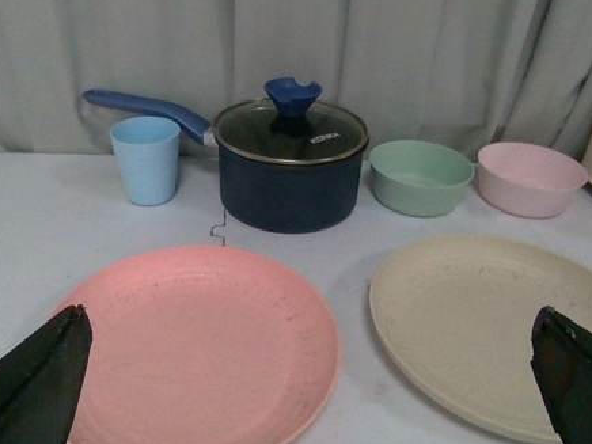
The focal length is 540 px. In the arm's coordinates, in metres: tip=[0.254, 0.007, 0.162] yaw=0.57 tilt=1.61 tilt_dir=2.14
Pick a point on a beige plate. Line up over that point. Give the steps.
Beige plate: pixel (509, 330)
Where the gripper would land: below the picture
Error right in the picture ≈ 0.215 m
Error up in the picture ≈ 0.266 m
Picture right, in the arm's axes = (cos(yaw), sin(yaw)) = (cos(0.57), sin(0.57)) = (0.842, 0.540)
Picture up, in the arm's axes = (-sin(yaw), cos(yaw)) = (-0.540, 0.842)
Move = error right * picture right + error up * picture up = 0.215 * (0.842, 0.540) + 0.266 * (-0.540, 0.842) = (0.037, 0.340) m
New position = tip + move = (0.254, 0.007) + (0.037, 0.340) = (0.291, 0.347) m
Length of the move = sqrt(0.037^2 + 0.340^2) = 0.342 m
Lined up to begin with (within 0.02 m)? 0.342 >= 0.02, so no
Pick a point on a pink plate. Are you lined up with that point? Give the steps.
Pink plate: pixel (197, 356)
Where the gripper would land: below the picture
Error right in the picture ≈ -0.042 m
Error up in the picture ≈ 0.237 m
Picture right, in the arm's axes = (cos(yaw), sin(yaw)) = (cos(0.57), sin(0.57)) = (0.842, 0.540)
Picture up, in the arm's axes = (-sin(yaw), cos(yaw)) = (-0.540, 0.842)
Move = error right * picture right + error up * picture up = -0.042 * (0.842, 0.540) + 0.237 * (-0.540, 0.842) = (-0.163, 0.177) m
New position = tip + move = (0.254, 0.007) + (-0.163, 0.177) = (0.091, 0.184) m
Length of the move = sqrt((-0.163)^2 + 0.177^2) = 0.241 m
Lined up (within 0.02 m)? 0.241 >= 0.02, so no
